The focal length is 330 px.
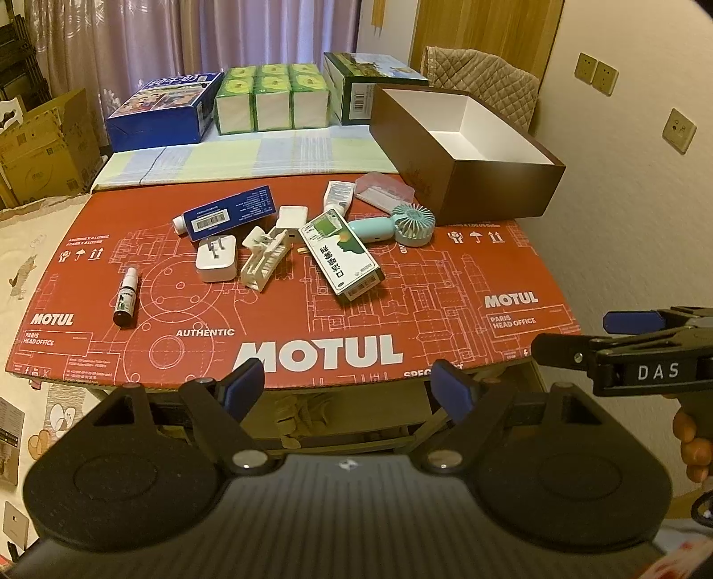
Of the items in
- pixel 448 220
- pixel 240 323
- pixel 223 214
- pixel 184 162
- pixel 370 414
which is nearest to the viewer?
pixel 240 323

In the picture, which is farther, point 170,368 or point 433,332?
point 433,332

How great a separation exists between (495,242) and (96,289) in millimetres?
590

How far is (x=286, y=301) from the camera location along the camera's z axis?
37.7cm

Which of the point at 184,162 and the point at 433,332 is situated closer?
the point at 433,332

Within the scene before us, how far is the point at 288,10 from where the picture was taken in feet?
3.819

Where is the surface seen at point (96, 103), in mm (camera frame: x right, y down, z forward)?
(-1424, -1013, 1247)

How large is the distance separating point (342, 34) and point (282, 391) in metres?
1.700

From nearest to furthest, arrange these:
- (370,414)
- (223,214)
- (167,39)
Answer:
1. (223,214)
2. (370,414)
3. (167,39)

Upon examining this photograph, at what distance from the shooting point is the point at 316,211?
1.619 ft

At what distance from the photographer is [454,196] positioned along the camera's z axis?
451mm

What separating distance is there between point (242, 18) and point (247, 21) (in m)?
0.031

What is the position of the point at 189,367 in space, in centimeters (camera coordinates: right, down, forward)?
(-16.7, 8.8, 30.9)

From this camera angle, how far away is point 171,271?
390 mm

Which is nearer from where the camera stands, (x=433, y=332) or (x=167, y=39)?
(x=433, y=332)

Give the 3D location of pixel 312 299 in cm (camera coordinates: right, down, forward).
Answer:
(-4.3, 1.9, 38.3)

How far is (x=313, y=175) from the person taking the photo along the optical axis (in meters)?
0.561

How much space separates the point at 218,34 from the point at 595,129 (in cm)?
164.0

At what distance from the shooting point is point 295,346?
13.41 inches

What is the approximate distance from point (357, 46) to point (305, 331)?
1586mm

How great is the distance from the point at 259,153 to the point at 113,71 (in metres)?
1.500

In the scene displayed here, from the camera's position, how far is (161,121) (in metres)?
0.555

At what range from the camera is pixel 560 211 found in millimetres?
931
